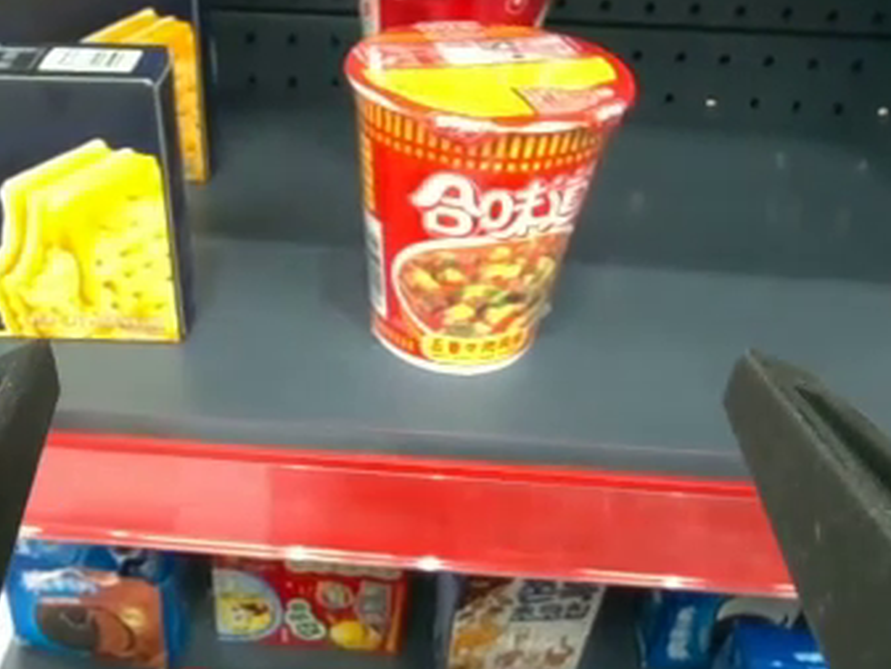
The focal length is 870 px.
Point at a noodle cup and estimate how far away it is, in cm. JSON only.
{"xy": [495, 104], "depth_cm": 25.0}
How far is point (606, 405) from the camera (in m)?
0.302
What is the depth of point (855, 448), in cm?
10.4
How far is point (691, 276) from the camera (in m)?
0.366
